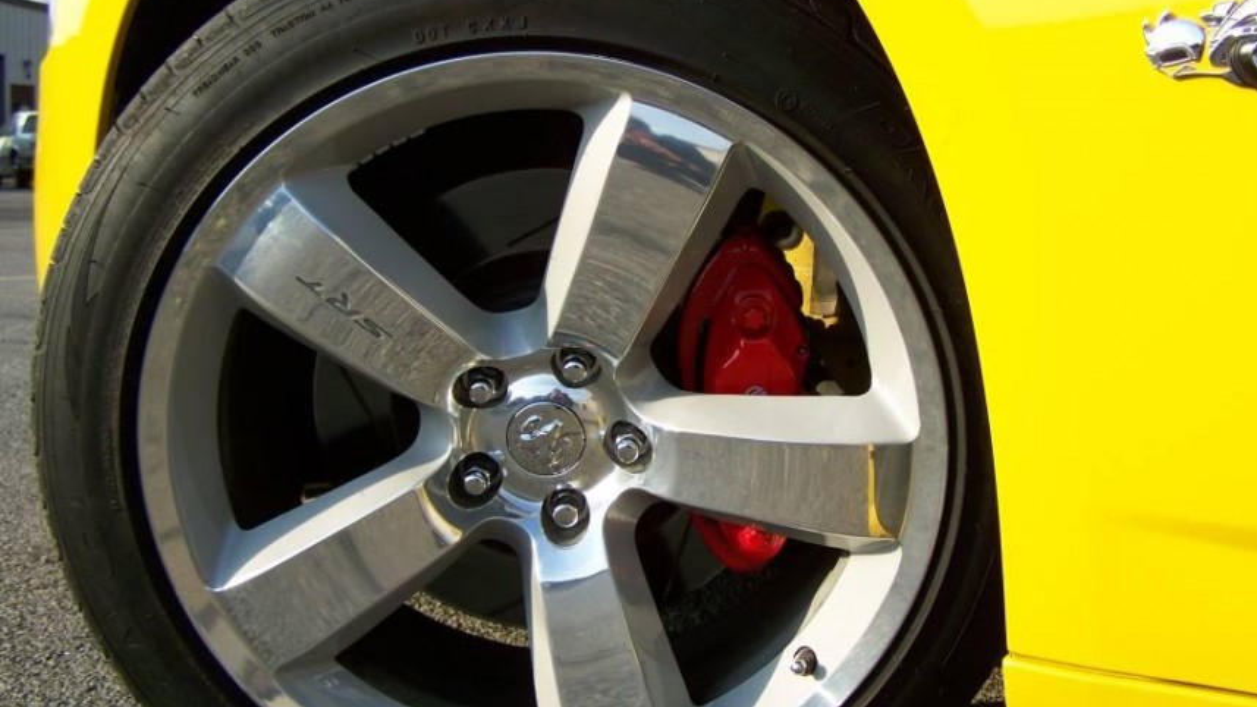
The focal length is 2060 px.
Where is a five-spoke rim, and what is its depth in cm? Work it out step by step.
Location: (590, 563)
Endpoints: (150, 341), (936, 552)
Apparent size = √((936 - 150)² + (552 - 341)²) = 814 px
True size ≈ 56.1 cm
Depth = focal length × true size / apparent size = 2060 × 56.1 / 814 = 142.0 cm
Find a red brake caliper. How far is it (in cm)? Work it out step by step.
Location: (744, 358)
Endpoints: (738, 569), (747, 232)
Apparent size = √((747 - 738)² + (569 - 232)²) = 337 px
True size ≈ 24.9 cm
Depth = focal length × true size / apparent size = 2060 × 24.9 / 337 = 152.2 cm
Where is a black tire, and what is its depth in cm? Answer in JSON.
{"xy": [402, 30], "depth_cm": 137.6}
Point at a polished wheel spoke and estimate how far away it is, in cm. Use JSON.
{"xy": [605, 660], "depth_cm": 143.2}
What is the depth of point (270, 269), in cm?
140.0
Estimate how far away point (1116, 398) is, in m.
1.270
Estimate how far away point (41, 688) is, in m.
1.731
